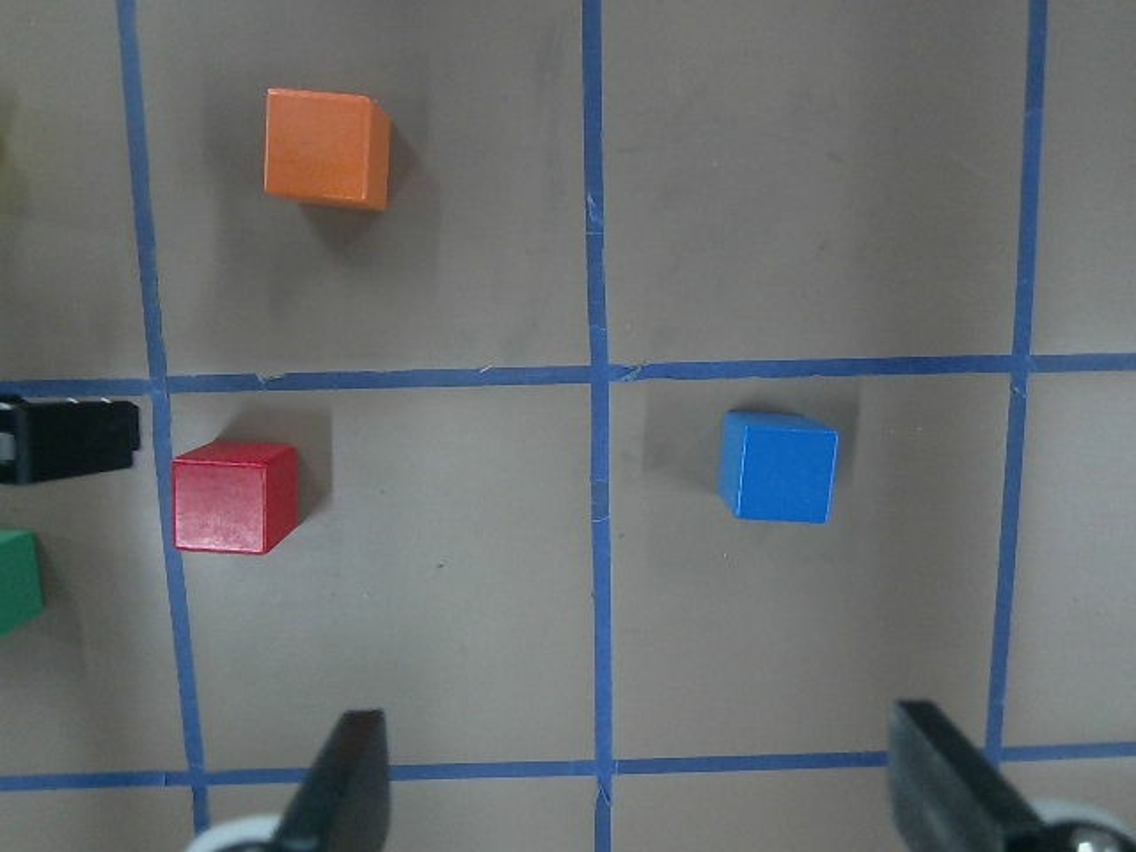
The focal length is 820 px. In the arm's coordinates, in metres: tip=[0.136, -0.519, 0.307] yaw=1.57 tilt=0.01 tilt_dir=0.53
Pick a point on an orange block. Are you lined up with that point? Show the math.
Orange block: at (325, 141)
Where the gripper would land: (592, 472)
Error right in the image ≈ -0.126 m
Error up in the image ≈ 0.173 m
Image right, in the arm's axes = (cos(yaw), sin(yaw)) = (cos(1.57), sin(1.57)) = (0.001, 1.000)
Image up, in the arm's axes = (-sin(yaw), cos(yaw)) = (-1.000, 0.001)
Move = error right × image right + error up × image up = -0.126 × (0.001, 1.000) + 0.173 × (-1.000, 0.001) = (-0.173, -0.126) m
Goal = tip + move = (0.136, -0.519) + (-0.173, -0.126) = (-0.037, -0.645) m
Length of the move = √((-0.173)² + (-0.126)²) = 0.214 m
Lined up (within 0.02 m)? 0.214 ≥ 0.02, so no
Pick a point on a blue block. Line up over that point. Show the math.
Blue block: at (778, 457)
Where the gripper would land: (592, 472)
Error right in the image ≈ 0.095 m
Error up in the image ≈ 0.014 m
Image right, in the arm's axes = (cos(yaw), sin(yaw)) = (cos(1.57), sin(1.57)) = (0.001, 1.000)
Image up, in the arm's axes = (-sin(yaw), cos(yaw)) = (-1.000, 0.001)
Move = error right × image right + error up × image up = 0.095 × (0.001, 1.000) + 0.014 × (-1.000, 0.001) = (-0.014, 0.095) m
Goal = tip + move = (0.136, -0.519) + (-0.014, 0.095) = (0.122, -0.424) m
Length of the move = √((-0.014)² + 0.095²) = 0.096 m
Lined up before moving (within 0.02 m)? 0.096 ≥ 0.02, so no
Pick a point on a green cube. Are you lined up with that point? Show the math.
Green cube: at (22, 593)
Where the gripper would land: (592, 472)
Error right in the image ≈ -0.321 m
Error up in the image ≈ -0.060 m
Image right, in the arm's axes = (cos(yaw), sin(yaw)) = (cos(1.57), sin(1.57)) = (0.001, 1.000)
Image up, in the arm's axes = (-sin(yaw), cos(yaw)) = (-1.000, 0.001)
Move = error right × image right + error up × image up = -0.321 × (0.001, 1.000) + (-0.060) × (-1.000, 0.001) = (0.060, -0.321) m
Goal = tip + move = (0.136, -0.519) + (0.060, -0.321) = (0.196, -0.840) m
Length of the move = √(0.060² + (-0.321)²) = 0.327 m
Lined up (within 0.02 m)? 0.327 ≥ 0.02, so no
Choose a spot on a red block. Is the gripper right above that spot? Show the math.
Red block: at (235, 489)
Where the gripper would land: (592, 472)
Error right in the image ≈ -0.183 m
Error up in the image ≈ 0.004 m
Image right, in the arm's axes = (cos(yaw), sin(yaw)) = (cos(1.57), sin(1.57)) = (0.001, 1.000)
Image up, in the arm's axes = (-sin(yaw), cos(yaw)) = (-1.000, 0.001)
Move = error right × image right + error up × image up = -0.183 × (0.001, 1.000) + 0.004 × (-1.000, 0.001) = (-0.004, -0.183) m
Goal = tip + move = (0.136, -0.519) + (-0.004, -0.183) = (0.132, -0.702) m
Length of the move = √((-0.004)² + (-0.183)²) = 0.183 m
Lined up (within 0.02 m)? 0.183 ≥ 0.02, so no
